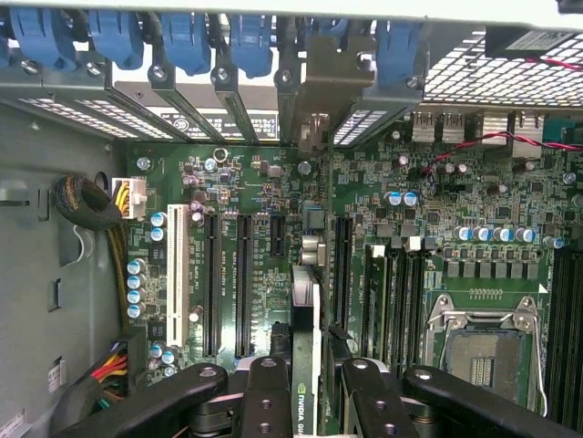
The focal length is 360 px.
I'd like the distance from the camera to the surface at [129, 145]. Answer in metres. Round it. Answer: about 0.22 m
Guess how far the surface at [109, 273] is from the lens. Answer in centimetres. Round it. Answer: about 22 cm
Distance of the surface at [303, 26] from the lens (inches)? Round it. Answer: about 4 in
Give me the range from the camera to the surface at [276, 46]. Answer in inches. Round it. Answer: about 4 in
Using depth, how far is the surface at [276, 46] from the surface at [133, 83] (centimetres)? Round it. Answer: about 5 cm
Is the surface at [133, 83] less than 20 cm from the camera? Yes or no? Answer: yes
